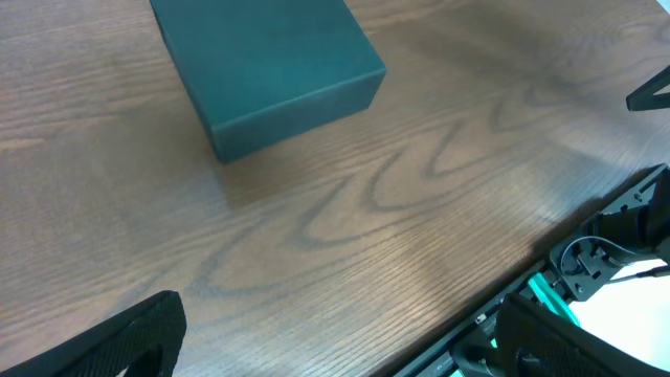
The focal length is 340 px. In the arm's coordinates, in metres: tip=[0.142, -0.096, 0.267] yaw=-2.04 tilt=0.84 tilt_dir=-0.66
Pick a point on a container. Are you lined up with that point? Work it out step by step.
Container: pixel (266, 63)
Spot straight below the gripper: (276, 315)
Gap right in the picture ≈ -0.034 m
Gap up in the picture ≈ 0.243 m
Picture right, in the arm's axes = (cos(yaw), sin(yaw)) = (cos(-2.04), sin(-2.04)) = (-0.452, -0.892)
Picture up, in the arm's axes = (-sin(yaw), cos(yaw)) = (0.892, -0.452)
Move = gap right · picture right + gap up · picture up = -0.034 · (-0.452, -0.892) + 0.243 · (0.892, -0.452) = (0.232, -0.080) m
Target = tip + move = (0.142, -0.096) + (0.232, -0.080) = (0.374, -0.176) m
Distance to move = √(0.232² + (-0.080)²) = 0.245 m
Lined up (within 0.02 m)? 0.245 ≥ 0.02, so no
